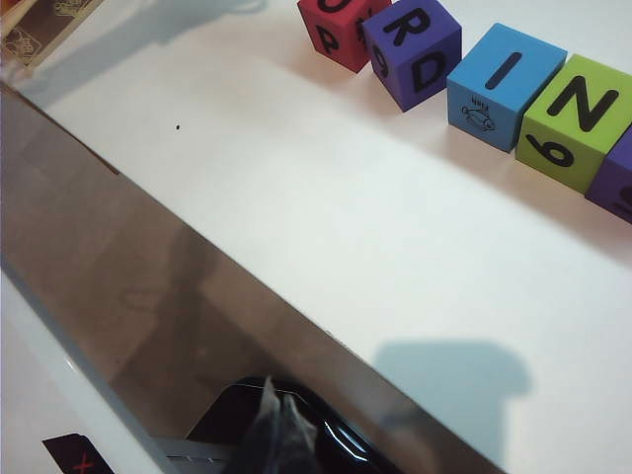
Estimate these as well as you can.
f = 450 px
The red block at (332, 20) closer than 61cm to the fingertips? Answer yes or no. yes
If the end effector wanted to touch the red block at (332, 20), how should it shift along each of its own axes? Go 1.0cm right, 4.3cm up and 30.3cm forward.
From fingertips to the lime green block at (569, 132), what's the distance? Distance from the fingertips to the lime green block at (569, 132): 23.3cm.
